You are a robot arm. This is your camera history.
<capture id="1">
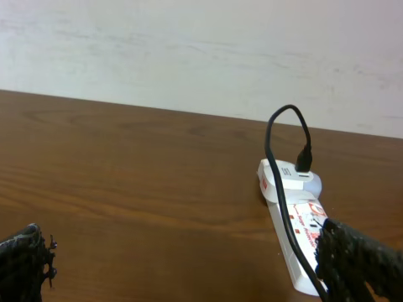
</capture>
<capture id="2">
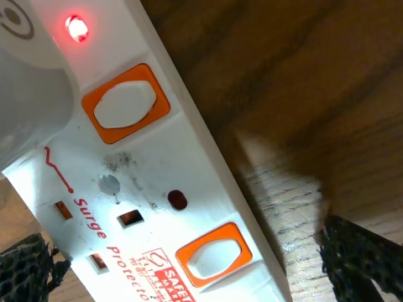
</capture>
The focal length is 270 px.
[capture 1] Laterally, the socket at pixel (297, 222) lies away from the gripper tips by 13 cm to the right.
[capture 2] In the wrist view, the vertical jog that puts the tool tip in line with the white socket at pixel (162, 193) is 3 cm up.
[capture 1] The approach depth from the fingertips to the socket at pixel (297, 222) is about 17 cm.
